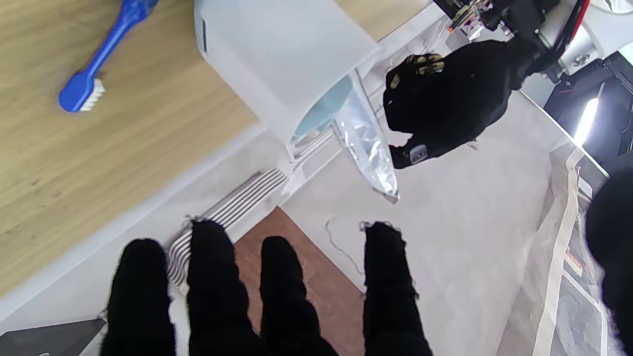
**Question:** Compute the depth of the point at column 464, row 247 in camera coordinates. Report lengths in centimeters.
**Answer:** Maybe 67.6 centimeters.

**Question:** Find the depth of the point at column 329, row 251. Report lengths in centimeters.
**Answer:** The depth is 56.2 centimeters.

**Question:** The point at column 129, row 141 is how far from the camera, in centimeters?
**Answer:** Approximately 30.6 centimeters.

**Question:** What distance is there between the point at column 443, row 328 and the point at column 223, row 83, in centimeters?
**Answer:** I'd say 55.5 centimeters.

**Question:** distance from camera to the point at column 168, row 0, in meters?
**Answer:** 0.201 meters, roughly.

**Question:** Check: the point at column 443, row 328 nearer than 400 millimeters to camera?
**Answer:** No

